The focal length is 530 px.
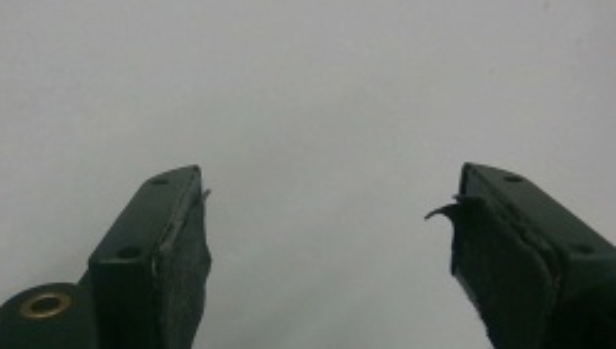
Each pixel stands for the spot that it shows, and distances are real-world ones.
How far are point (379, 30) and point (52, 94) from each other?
0.424 ft

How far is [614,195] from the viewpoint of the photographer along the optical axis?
0.21m

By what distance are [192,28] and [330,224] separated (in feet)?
0.31

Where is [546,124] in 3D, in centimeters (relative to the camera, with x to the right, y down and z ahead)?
(9.6, -2.0, 21.9)

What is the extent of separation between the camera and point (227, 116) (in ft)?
0.63

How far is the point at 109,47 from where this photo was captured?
19.7 centimetres

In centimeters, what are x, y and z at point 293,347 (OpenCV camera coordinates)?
(-0.4, 5.2, 15.6)

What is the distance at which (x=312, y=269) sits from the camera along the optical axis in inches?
6.66

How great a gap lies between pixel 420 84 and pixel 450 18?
1.67 inches

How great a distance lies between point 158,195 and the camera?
0.10 meters

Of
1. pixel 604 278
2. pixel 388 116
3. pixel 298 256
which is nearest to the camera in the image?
pixel 604 278

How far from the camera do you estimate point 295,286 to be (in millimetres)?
165

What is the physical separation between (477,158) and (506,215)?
118mm

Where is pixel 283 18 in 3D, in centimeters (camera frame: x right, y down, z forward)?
(-1.0, -6.3, 22.0)

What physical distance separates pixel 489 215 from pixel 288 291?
0.08 metres

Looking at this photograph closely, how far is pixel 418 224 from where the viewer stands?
0.607ft

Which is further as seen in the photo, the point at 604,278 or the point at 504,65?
the point at 504,65

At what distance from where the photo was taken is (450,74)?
0.729ft

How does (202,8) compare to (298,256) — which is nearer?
(298,256)

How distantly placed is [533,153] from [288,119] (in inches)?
3.81

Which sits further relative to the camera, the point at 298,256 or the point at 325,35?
the point at 325,35

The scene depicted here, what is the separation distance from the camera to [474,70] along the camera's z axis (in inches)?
8.91

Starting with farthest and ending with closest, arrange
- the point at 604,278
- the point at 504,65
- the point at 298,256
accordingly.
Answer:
the point at 504,65 → the point at 298,256 → the point at 604,278
